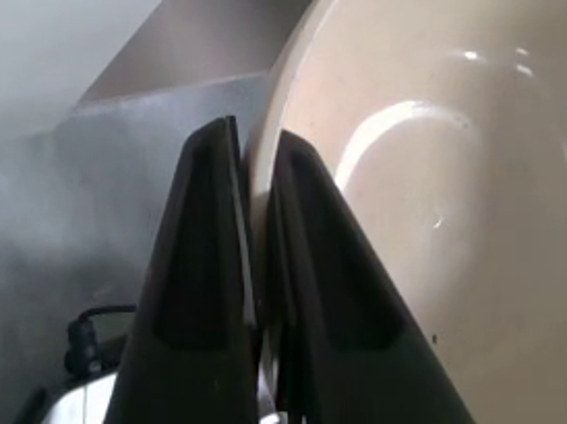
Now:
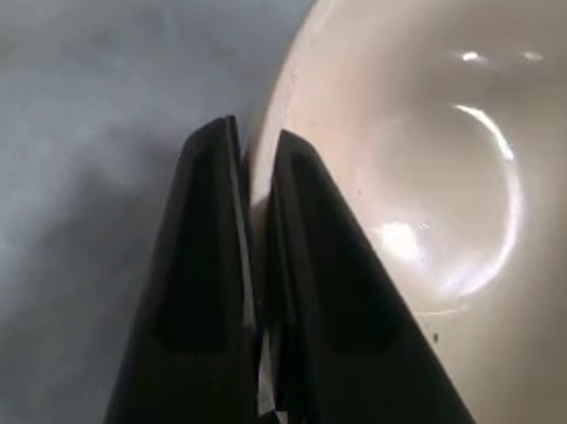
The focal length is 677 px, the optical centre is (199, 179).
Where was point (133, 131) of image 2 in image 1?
out of view
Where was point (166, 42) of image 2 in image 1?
[43, 163]
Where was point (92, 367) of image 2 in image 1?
out of view
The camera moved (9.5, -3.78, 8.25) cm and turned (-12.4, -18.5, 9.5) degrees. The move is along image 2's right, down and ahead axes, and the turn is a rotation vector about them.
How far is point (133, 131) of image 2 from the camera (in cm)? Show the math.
Match in image 1: out of view, so can't triangulate
Depth by eye ≈ 71.3 cm
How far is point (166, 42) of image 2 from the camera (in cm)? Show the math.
Match in image 1: (43, 163)
Lens distortion: small
Without the rotation = (43, 163) rotated by (12.4, 18.5, -9.5) degrees = (250, 23)
Disparity in x = 250 - 166 = 84 px
Pixels from centre = 250 - 199 = 51 px
Depth = (focal length * move right - pixels from centre * move ahead) / disparity = (677 * 9.5 - 51 * 8.25) / 84 = (6431.5 - 420.75) / 84 = 6010.75 / 84 = 71.6 cm
